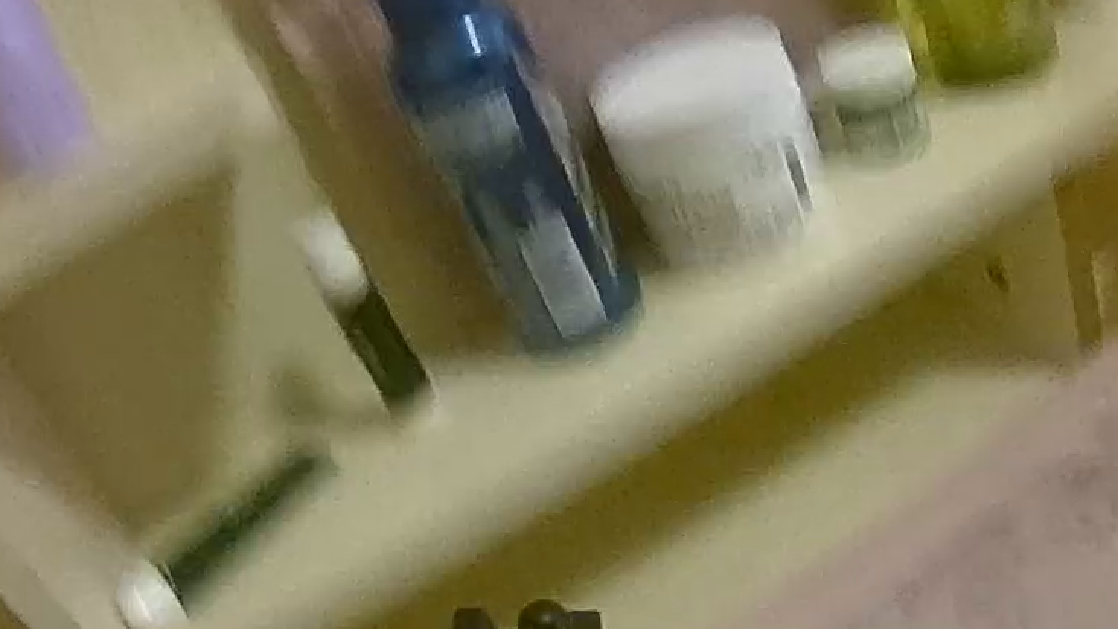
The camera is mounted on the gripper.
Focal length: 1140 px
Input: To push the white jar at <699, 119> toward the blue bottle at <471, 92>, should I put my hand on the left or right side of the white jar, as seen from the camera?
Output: right
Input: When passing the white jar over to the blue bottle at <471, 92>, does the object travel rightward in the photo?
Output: no
